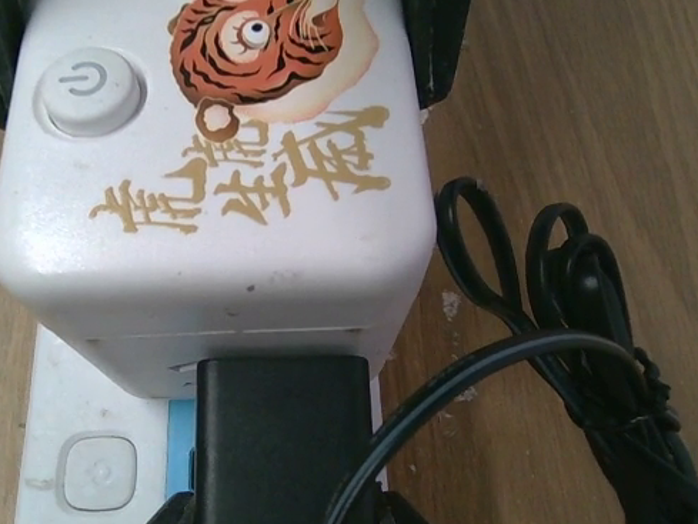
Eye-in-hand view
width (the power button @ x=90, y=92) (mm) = 12
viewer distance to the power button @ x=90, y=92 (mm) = 71
